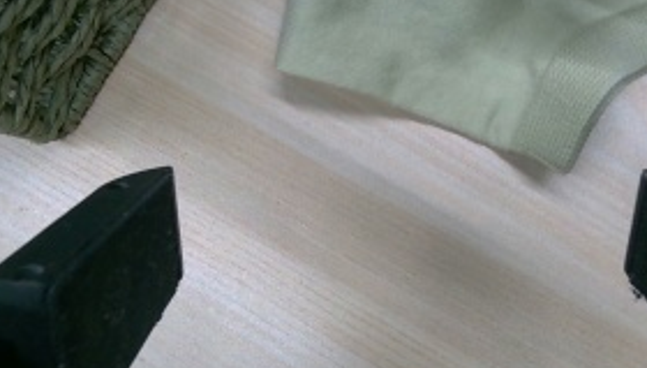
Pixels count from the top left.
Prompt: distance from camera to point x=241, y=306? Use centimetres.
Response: About 15.0 centimetres.

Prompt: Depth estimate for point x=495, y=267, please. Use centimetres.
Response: About 14.1 centimetres.

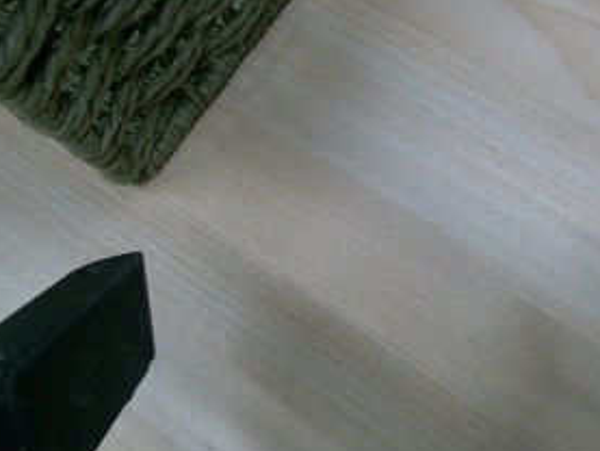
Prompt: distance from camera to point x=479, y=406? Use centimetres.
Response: About 10.4 centimetres.

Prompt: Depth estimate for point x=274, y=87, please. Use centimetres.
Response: About 13.5 centimetres.

